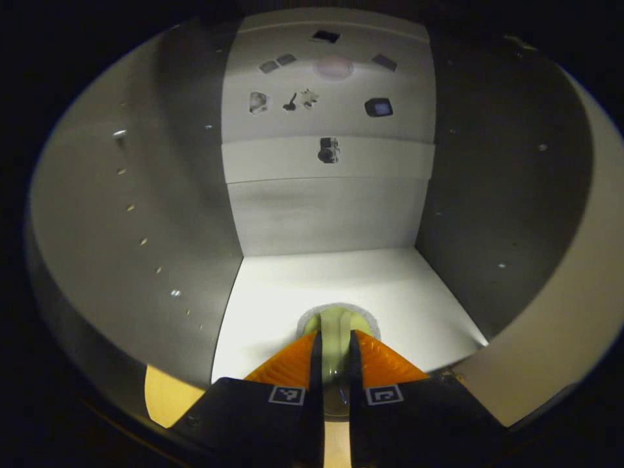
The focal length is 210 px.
1. Guess how far the point at <346, 301> is from the lens.
approx. 29.2 centimetres
2. Next: depth of the point at <234, 94> minus depth of the point at <299, 345>.
approx. 12.6 centimetres
3. I want to know how far the point at <254, 182> is from the camera.
approx. 32.5 centimetres
4. Is the point at <413, 291> or the point at <203, 300> the nearer one?
the point at <203, 300>
5. Estimate depth: the point at <422, 210>.
approx. 36.1 centimetres
6. If I drew a straight line from the point at <422, 210> to the point at <346, 301>, how long would it be?
approx. 24.5 centimetres
7. Determine the distance from the point at <203, 300> to the point at <234, 94>.
approx. 33.4 centimetres
